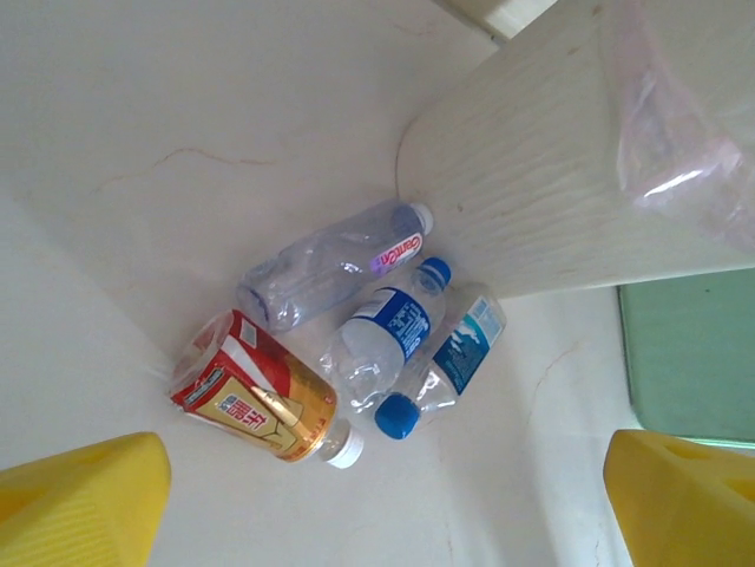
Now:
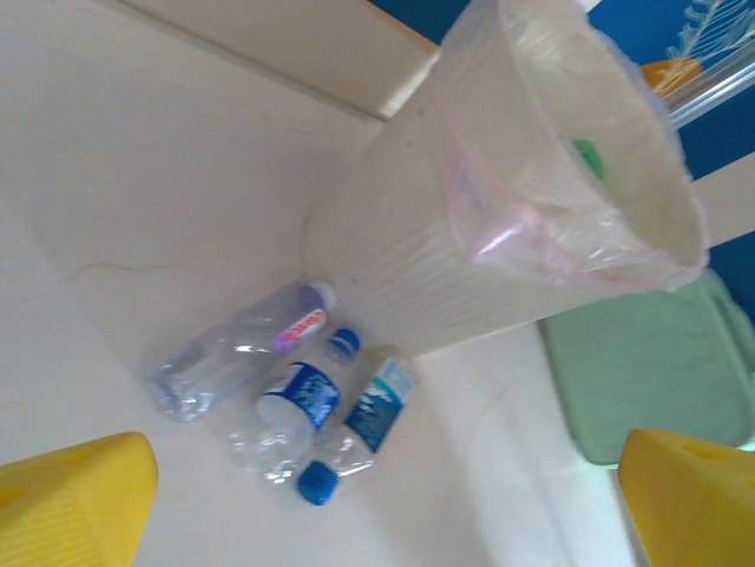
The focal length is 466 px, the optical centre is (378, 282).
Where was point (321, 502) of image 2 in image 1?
[402, 436]
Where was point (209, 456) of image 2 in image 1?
hidden
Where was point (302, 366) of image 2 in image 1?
[395, 293]
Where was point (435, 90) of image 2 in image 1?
out of view
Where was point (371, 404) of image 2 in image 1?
[459, 343]
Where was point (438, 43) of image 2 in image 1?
out of view
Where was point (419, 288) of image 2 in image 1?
[541, 226]
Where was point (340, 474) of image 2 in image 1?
[423, 410]
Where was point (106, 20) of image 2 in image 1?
out of view
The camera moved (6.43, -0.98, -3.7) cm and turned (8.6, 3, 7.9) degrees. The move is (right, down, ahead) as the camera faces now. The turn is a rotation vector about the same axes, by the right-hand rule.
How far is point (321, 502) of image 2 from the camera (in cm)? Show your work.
In image 1: (402, 436)
Lens distortion: small
With the camera's turn undone = (402, 436) rotated by (-8.6, -3, -7.9) degrees = (406, 514)
Disparity in x = 406 − 321 = 85 px
Pixels from centre = 406 − 378 = 28 px
Depth = (focal length × move right − pixels from centre × move ahead) ÷ disparity = (466 × 6.43 − 28 × (-3.7)) ÷ 85 = (2996.38 − (-103.6)) ÷ 85 = 3099.98 ÷ 85 = 36.5 cm
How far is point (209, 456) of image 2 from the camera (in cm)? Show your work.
In image 1: hidden, so can't triangulate
Depth ≈ 36.6 cm
